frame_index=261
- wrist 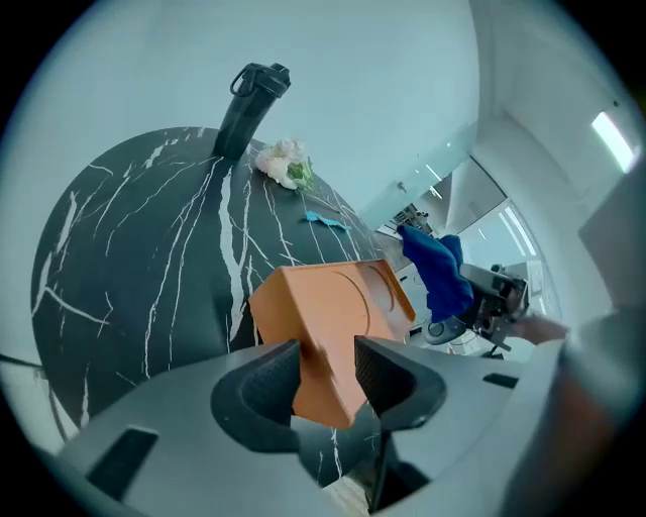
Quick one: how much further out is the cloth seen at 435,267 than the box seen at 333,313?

About 4.7 cm

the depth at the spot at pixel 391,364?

About 6.1 cm

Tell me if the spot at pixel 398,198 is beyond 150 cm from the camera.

Yes

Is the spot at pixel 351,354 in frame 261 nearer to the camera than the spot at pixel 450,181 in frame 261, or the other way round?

The spot at pixel 351,354 in frame 261

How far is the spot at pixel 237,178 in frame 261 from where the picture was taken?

About 25.4 cm

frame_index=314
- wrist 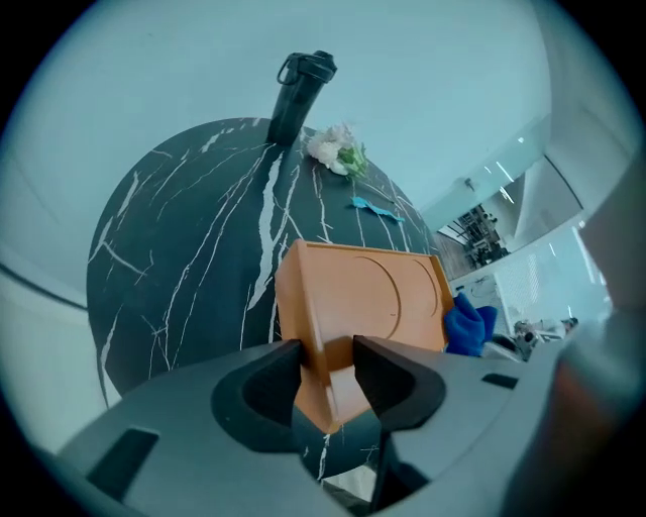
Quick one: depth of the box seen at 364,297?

About 13.1 cm

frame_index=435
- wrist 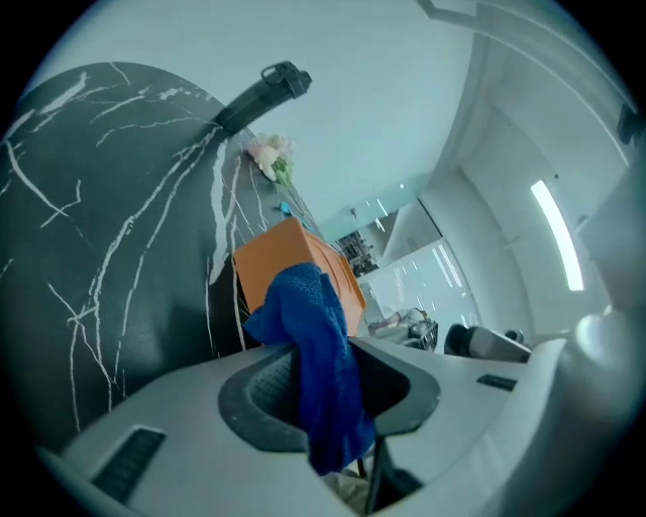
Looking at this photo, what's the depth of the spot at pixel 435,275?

About 236.8 cm

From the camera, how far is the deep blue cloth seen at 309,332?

About 9.6 cm

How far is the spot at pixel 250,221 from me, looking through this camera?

About 21.0 cm

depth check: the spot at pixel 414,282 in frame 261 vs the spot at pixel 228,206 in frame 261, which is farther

The spot at pixel 414,282 in frame 261

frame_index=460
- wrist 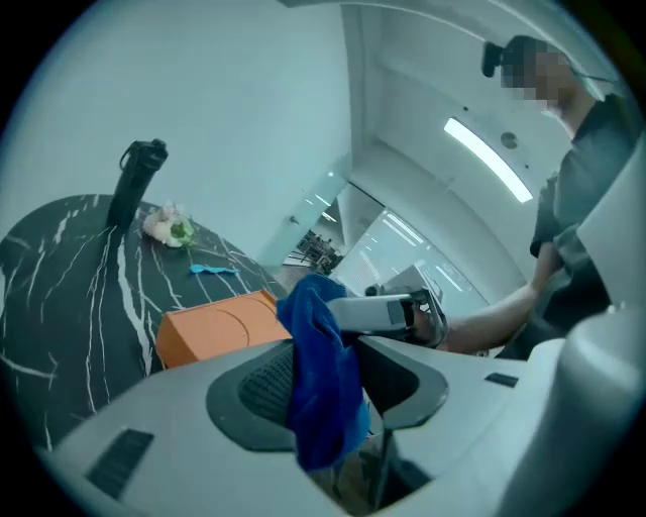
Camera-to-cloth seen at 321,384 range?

About 8.8 cm

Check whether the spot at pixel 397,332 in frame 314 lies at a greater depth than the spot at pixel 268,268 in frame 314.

No

